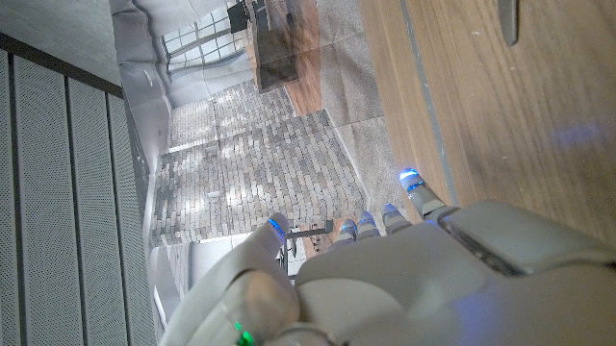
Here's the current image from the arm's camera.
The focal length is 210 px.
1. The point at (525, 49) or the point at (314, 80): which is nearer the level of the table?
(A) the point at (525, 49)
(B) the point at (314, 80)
A
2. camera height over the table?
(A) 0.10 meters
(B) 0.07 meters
A
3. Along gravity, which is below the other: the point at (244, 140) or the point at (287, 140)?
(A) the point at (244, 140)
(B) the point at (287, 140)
B
